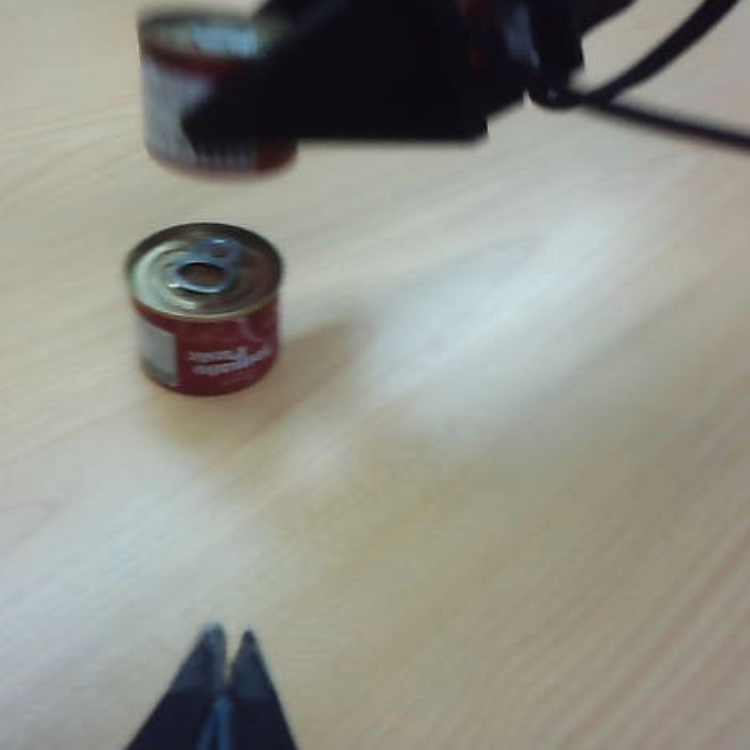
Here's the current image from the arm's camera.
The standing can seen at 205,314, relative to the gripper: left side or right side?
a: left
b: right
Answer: a
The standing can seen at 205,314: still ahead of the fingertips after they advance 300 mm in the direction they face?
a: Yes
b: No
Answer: b
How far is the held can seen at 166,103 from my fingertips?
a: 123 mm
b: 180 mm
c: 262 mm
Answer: b
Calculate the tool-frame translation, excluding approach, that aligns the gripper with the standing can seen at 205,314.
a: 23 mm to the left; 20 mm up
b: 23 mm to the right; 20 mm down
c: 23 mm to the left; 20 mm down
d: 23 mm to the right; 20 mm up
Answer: c
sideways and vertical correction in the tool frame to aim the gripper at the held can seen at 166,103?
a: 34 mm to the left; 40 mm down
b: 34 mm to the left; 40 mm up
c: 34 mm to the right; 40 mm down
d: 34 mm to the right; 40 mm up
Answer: b
